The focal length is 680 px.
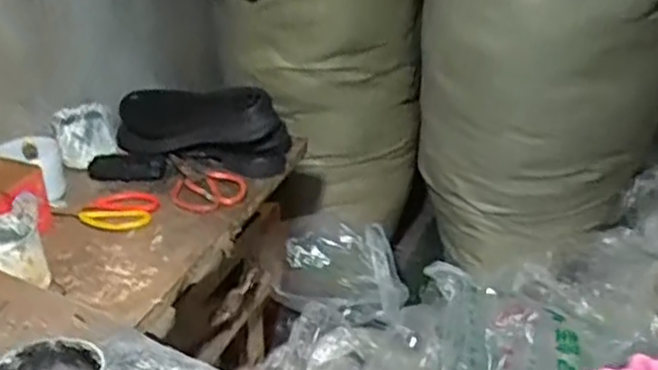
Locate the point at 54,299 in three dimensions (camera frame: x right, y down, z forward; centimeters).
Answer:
(-29.5, 12.3, 72.7)

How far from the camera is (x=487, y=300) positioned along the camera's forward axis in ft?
3.921

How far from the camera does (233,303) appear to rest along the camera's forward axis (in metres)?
1.058

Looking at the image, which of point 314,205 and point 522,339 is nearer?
point 522,339

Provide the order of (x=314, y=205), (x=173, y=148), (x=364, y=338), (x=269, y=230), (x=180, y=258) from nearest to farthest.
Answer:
(x=180, y=258) < (x=173, y=148) < (x=364, y=338) < (x=269, y=230) < (x=314, y=205)

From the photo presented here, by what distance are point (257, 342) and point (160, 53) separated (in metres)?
0.636

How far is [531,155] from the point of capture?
1404 mm

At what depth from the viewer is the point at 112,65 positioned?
1273 mm

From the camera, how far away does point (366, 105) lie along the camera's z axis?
4.867ft

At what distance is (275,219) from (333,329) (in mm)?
278

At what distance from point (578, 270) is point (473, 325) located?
0.382 metres

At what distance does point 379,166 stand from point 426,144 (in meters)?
0.119

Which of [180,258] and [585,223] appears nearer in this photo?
[180,258]

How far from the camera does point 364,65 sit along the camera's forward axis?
4.704 ft

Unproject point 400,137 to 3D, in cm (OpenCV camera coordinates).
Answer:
(16.5, -10.9, 155.3)

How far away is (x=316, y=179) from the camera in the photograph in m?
1.564

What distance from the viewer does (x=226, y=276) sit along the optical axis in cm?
107.9

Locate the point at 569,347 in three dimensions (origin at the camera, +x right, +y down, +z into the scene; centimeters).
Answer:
(41.7, 28.3, 117.0)

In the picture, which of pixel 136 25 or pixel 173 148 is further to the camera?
pixel 136 25

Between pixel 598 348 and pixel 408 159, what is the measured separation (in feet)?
1.905

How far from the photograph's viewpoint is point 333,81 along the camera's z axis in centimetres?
143.0

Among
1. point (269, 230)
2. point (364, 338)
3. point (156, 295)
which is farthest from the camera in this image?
point (269, 230)

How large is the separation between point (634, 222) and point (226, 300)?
1.059 metres
